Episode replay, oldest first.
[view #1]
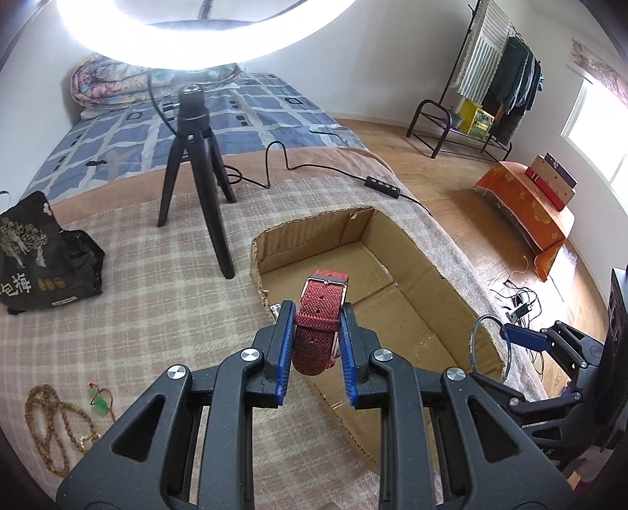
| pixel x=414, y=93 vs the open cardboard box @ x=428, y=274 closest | The open cardboard box @ x=428, y=274 |
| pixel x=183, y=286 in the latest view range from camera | 23.9 cm |
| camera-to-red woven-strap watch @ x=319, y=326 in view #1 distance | 10.5 cm |
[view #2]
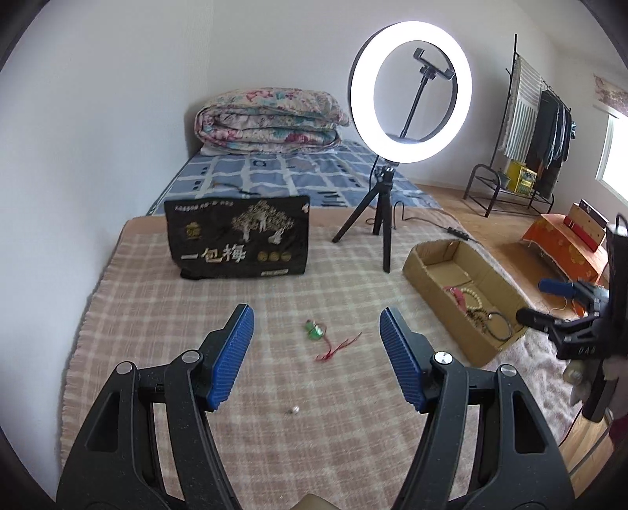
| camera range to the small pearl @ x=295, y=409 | 24.0 cm |
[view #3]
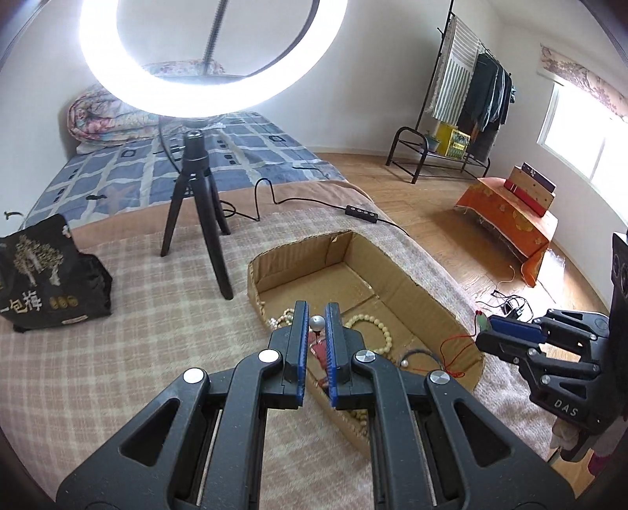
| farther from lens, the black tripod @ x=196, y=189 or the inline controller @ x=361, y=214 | The inline controller |
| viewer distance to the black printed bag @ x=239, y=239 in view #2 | 38.2 cm |
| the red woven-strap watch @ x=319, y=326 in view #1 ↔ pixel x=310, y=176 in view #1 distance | 35.3 cm |
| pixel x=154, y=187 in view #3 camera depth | 48.4 cm |
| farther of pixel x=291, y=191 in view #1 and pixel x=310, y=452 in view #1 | Pixel x=291, y=191 in view #1 |
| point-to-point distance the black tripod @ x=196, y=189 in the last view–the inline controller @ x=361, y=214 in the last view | 33.9 cm |
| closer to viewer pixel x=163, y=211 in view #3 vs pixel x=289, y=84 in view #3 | Pixel x=289, y=84 in view #3 |
